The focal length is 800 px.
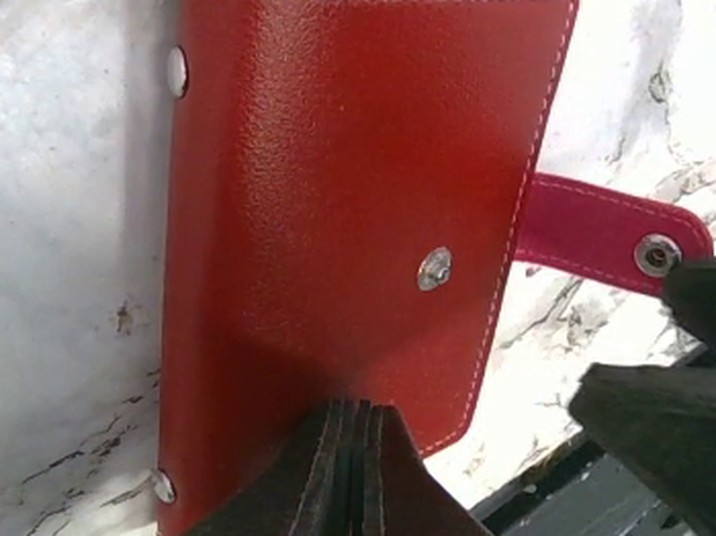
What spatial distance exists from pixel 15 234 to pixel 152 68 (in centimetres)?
3.0

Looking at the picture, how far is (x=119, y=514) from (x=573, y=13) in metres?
0.121

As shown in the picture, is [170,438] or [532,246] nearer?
[170,438]

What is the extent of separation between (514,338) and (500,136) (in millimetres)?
88

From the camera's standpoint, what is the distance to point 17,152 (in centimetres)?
10.8

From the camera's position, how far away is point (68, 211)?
11.6 centimetres

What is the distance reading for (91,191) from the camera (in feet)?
0.384

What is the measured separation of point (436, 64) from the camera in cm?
12.3

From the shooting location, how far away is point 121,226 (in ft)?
0.402

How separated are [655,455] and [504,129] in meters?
0.062

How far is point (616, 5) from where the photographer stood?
0.184 meters

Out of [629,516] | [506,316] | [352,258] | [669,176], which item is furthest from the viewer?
[629,516]

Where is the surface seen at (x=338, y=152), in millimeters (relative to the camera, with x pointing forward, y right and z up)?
(119, -3, 17)

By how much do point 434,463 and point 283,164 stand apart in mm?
128

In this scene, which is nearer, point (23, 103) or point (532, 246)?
point (23, 103)

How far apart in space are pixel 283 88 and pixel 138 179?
28 millimetres

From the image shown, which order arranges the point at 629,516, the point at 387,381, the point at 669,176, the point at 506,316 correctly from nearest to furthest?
the point at 387,381, the point at 506,316, the point at 669,176, the point at 629,516

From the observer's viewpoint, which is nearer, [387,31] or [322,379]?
[387,31]

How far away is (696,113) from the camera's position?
0.234m

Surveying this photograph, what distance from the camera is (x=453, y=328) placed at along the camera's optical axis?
162 millimetres

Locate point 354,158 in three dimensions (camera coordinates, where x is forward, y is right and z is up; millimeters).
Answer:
(122, 0, 16)

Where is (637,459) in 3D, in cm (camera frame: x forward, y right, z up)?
(13.2, 4.7, -3.2)

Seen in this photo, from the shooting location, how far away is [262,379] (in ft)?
0.432
